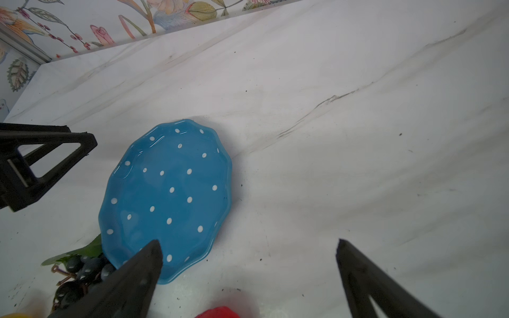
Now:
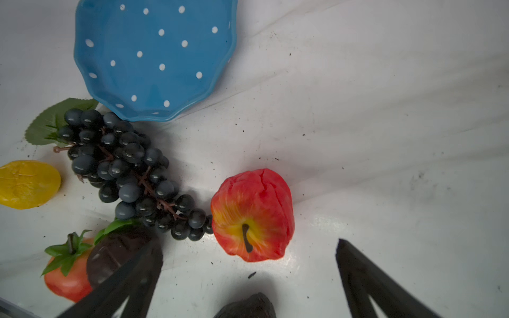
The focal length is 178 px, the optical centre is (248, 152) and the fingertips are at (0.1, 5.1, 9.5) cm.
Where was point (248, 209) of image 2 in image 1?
out of view
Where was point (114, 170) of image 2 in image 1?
out of view
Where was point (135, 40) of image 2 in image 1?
[150, 197]
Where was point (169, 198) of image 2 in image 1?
out of view
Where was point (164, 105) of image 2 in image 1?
[167, 259]
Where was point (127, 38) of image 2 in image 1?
[144, 196]
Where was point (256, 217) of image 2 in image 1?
out of view
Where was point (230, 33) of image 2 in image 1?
[226, 190]
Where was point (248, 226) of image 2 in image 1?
out of view
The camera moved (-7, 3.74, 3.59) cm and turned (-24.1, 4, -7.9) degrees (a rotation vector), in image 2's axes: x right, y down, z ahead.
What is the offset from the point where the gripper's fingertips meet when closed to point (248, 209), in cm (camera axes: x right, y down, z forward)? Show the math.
Same point in image 1: out of view, so can't triangulate
Estimated depth ≈ 12.7 cm
Right of the camera ≈ 0.0 cm
Down from the camera ≈ 3.8 cm
Offset = (right, down, depth) − fingertips = (0.0, 3.8, 12.7) − (0.1, 5.1, 9.5) = (-0.1, -1.3, 3.2) cm
Is that point where the fingertips would close? no
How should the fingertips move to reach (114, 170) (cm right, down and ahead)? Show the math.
Same point in image 1: out of view, so can't triangulate
Estimated depth ≈ 16.6 cm
Right of the camera ≈ -12.5 cm
Down from the camera ≈ 1.5 cm
Offset = (right, down, depth) − fingertips = (-12.5, 1.5, 16.6) − (0.1, 5.1, 9.5) = (-12.6, -3.6, 7.1) cm
Is that point where the fingertips would close? no
